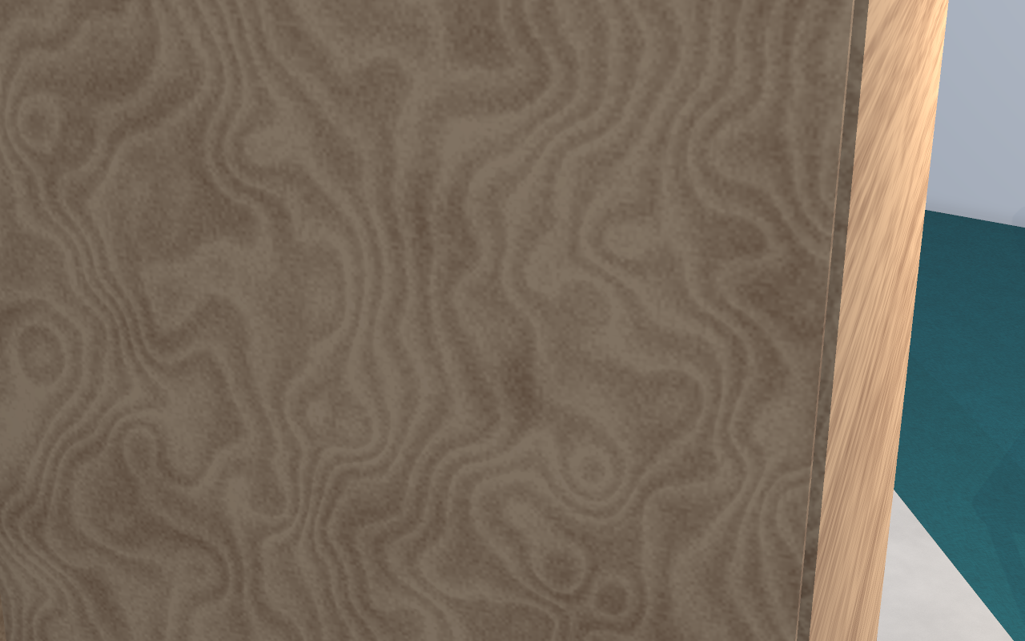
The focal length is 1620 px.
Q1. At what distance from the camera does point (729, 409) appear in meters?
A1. about 0.451 m

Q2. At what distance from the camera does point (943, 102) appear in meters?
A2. about 4.066 m

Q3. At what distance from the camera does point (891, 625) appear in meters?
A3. about 1.098 m

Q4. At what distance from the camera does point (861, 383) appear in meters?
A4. about 0.551 m

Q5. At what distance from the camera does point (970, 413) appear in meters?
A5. about 3.063 m

